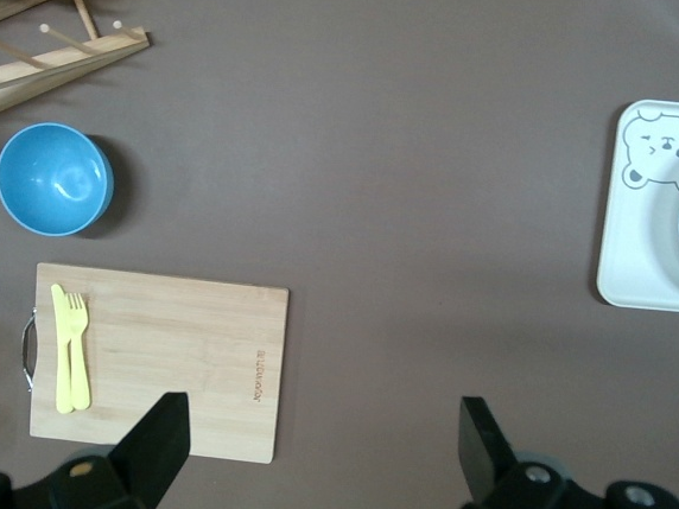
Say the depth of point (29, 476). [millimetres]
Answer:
approximately 647 mm
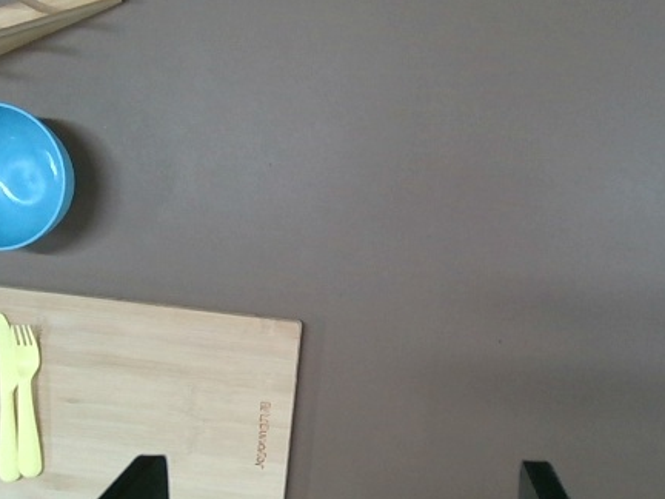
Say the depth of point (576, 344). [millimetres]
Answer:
approximately 585 mm
